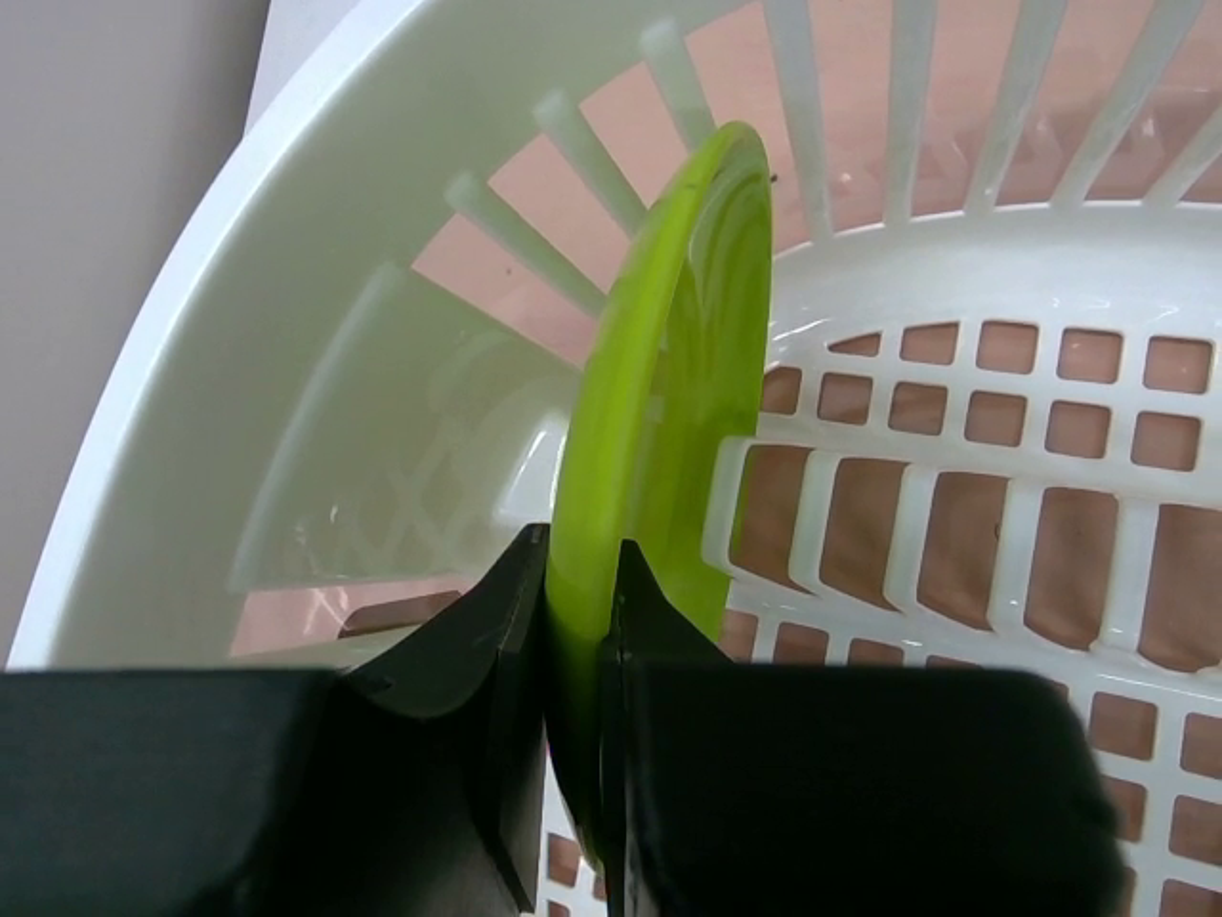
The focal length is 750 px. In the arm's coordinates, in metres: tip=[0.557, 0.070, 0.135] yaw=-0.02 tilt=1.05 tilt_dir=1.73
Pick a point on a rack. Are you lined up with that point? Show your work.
Rack: pixel (251, 325)
Where the gripper would land if lowered vertically: (684, 559)
Gap right in the image ≈ -0.045 m
Gap up in the image ≈ 0.036 m
Image right, in the arm's axes = (cos(yaw), sin(yaw)) = (cos(-0.02), sin(-0.02)) = (1.000, -0.020)
Image up, in the arm's axes = (-sin(yaw), cos(yaw)) = (0.020, 1.000)
Move = gap right × image right + gap up × image up = -0.045 × (1.000, -0.020) + 0.036 × (0.020, 1.000) = (-0.044, 0.037) m
Goal = tip + move = (0.557, 0.070) + (-0.044, 0.037) = (0.513, 0.107) m
Length of the move = √((-0.044)² + 0.037²) = 0.057 m
Lined up (within 0.02 m)? 0.057 ≥ 0.02, so no
